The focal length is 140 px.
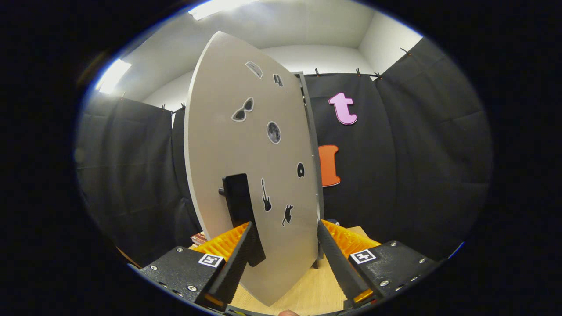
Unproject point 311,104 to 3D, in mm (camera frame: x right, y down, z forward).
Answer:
(177, -452, 866)

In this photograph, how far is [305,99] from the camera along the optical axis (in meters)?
0.40

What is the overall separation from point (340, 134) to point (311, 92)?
0.39 metres

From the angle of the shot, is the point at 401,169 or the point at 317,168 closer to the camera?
the point at 317,168

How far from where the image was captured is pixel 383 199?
76.8 cm

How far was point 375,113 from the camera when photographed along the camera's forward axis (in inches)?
30.53

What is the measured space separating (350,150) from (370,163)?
16.2cm

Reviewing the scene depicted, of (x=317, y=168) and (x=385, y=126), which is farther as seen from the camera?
(x=385, y=126)

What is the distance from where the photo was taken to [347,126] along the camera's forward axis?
822 mm

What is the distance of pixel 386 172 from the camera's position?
30.19 inches

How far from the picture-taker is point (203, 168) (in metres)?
0.13

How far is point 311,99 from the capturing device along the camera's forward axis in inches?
34.05

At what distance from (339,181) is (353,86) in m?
0.77

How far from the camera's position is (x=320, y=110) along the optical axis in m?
0.85

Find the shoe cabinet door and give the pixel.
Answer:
(237, 131)

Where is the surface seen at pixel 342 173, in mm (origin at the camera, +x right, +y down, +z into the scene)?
(355, 70, 844)

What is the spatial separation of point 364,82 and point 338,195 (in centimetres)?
96.7
